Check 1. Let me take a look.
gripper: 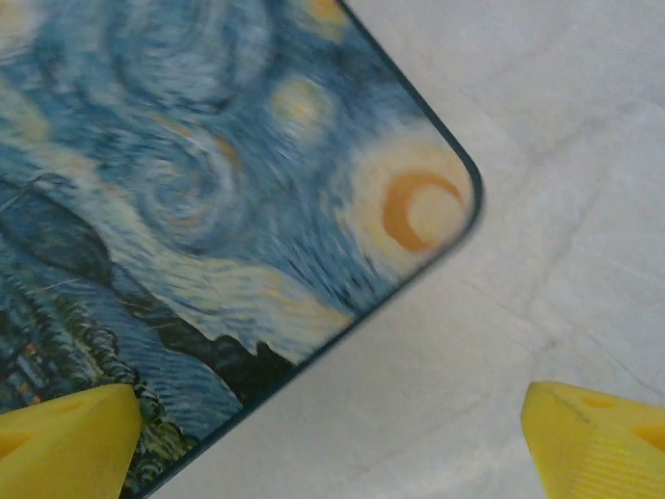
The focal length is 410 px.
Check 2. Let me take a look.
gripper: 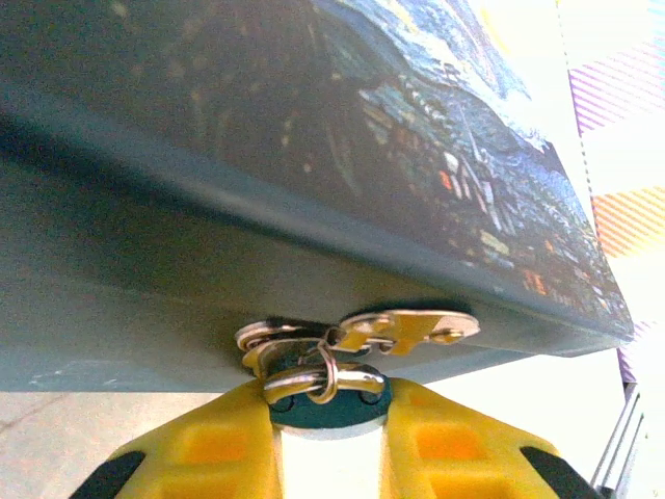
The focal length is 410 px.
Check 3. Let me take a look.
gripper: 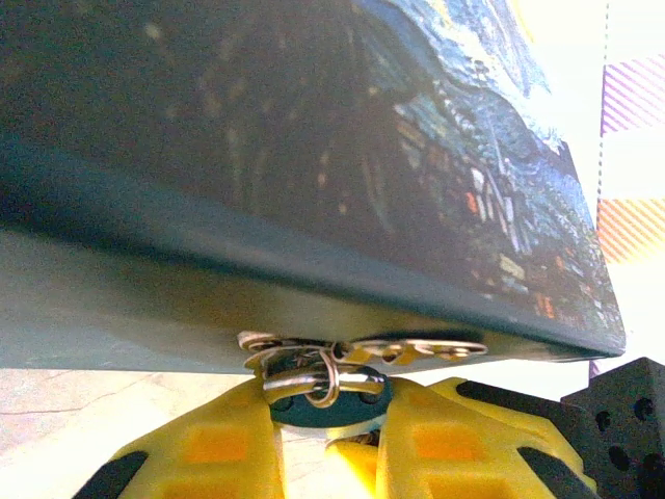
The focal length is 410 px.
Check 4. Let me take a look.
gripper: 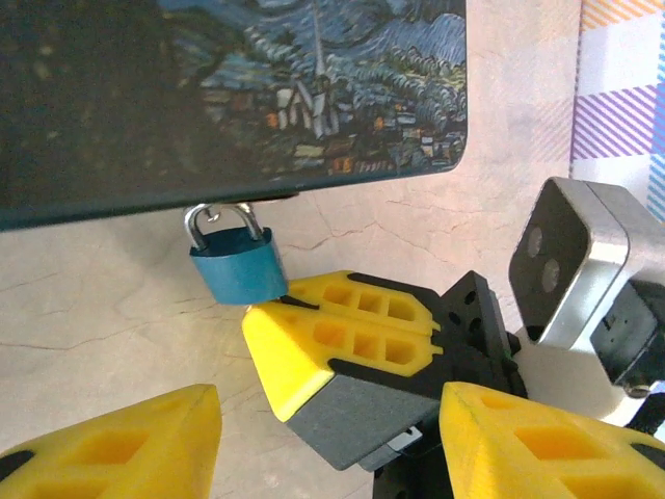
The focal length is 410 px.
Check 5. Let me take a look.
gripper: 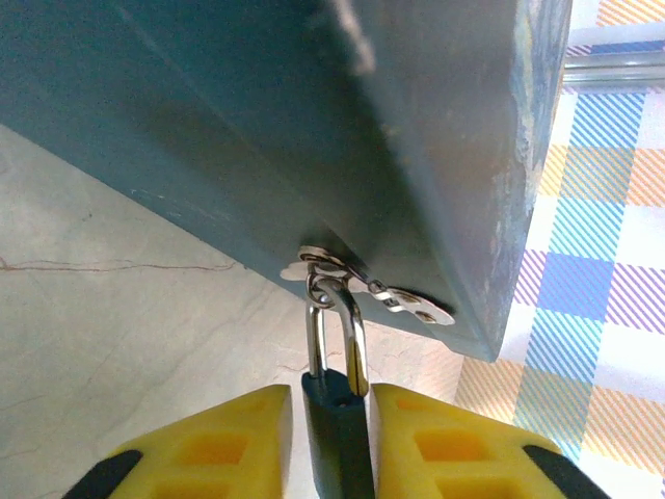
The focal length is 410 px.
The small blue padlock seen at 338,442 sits 8.1 centimeters from the camera.
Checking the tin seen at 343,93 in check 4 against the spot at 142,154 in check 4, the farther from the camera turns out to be the tin seen at 343,93 in check 4.
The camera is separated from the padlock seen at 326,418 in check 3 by 8.2 centimeters.
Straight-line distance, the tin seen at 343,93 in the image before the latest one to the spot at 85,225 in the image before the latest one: 8.9 centimeters.
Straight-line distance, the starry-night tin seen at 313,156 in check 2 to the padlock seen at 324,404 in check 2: 5.3 centimeters.
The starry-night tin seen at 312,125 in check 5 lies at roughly 4.1 centimeters from the camera.
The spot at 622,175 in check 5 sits 60.0 centimeters from the camera.
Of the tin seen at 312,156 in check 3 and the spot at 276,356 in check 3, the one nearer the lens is the tin seen at 312,156 in check 3.
